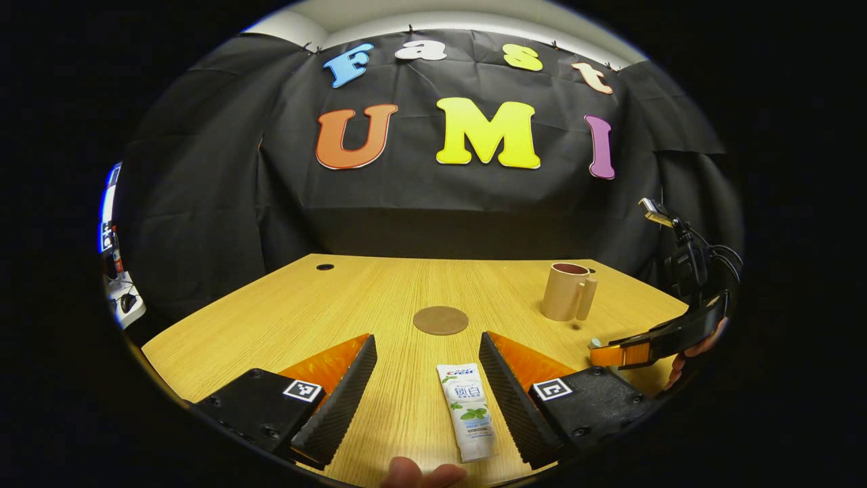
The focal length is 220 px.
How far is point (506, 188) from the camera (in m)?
0.648
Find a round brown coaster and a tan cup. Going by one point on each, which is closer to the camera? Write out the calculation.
Round brown coaster: pixel (441, 320), depth ≈ 31.0 cm
Tan cup: pixel (570, 290), depth ≈ 27.7 cm
Comparison: 27.7 < 31.0
Closer: tan cup
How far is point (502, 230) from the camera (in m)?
0.682
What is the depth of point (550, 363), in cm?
8.7
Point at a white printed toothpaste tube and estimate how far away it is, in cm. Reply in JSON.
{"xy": [458, 375], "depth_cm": 19.1}
